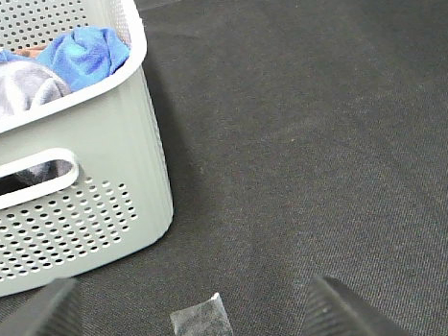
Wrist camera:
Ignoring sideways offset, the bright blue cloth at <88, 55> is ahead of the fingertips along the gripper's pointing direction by 0.426 m.
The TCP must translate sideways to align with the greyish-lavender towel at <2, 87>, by 0.190 m to the left.
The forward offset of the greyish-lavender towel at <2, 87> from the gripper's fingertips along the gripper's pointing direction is 0.397 m.
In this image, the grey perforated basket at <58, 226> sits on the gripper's left.
